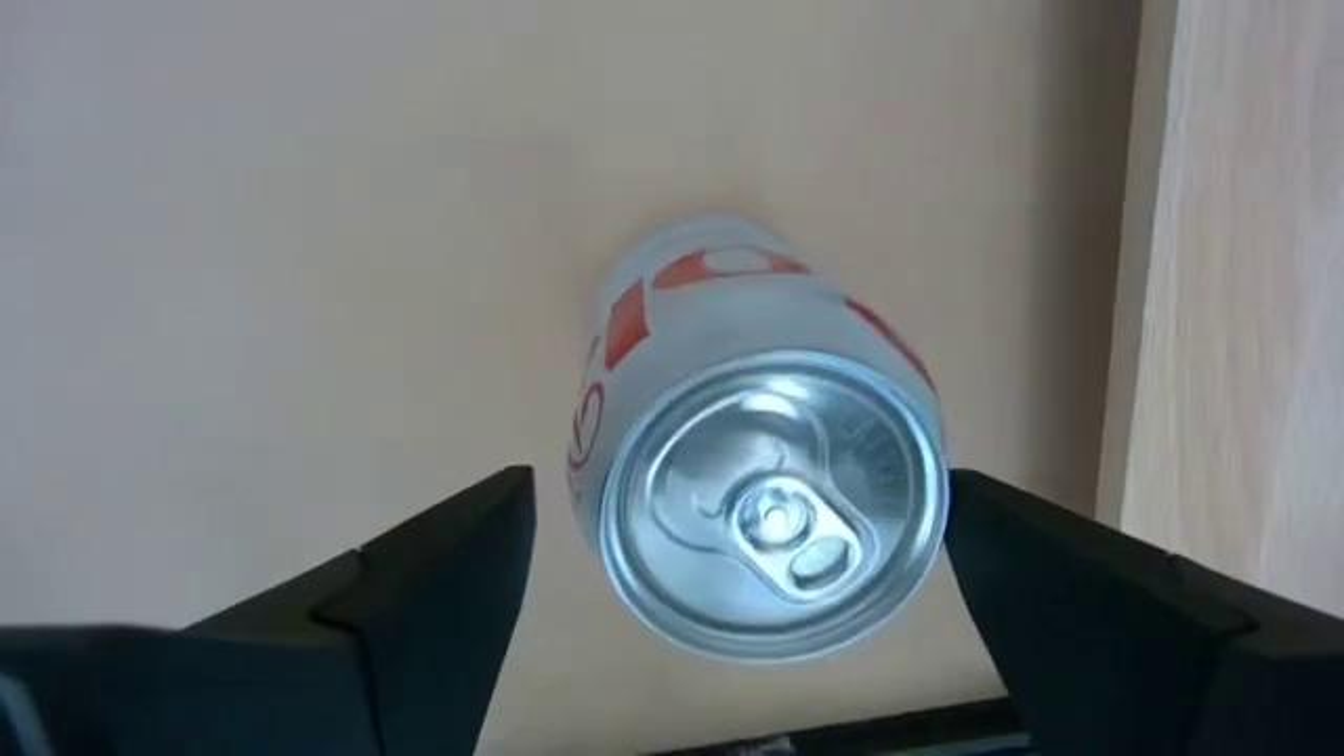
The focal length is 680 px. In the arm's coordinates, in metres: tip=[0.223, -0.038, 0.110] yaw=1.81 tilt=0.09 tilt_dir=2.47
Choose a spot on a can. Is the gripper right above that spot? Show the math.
Can: pixel (759, 465)
Going straight down, the gripper lands at: (748, 499)
Error right in the image: about 0.001 m
Error up in the image: about 0.007 m
Image right, in the arm's axes = (cos(yaw), sin(yaw)) = (cos(1.81), sin(1.81)) = (-0.237, 0.972)
Image up, in the arm's axes = (-sin(yaw), cos(yaw)) = (-0.972, -0.237)
Move = error right * image right + error up * image up = 0.001 * (-0.237, 0.972) + 0.007 * (-0.972, -0.237) = (-0.007, -0.001) m
Target = tip + move = (0.223, -0.038) + (-0.007, -0.001) = (0.216, -0.039) m
Distance to move = sqrt((-0.007)^2 + (-0.001)^2) = 0.007 m
Lined up (within 0.02 m)? 0.007 < 0.02, so yes
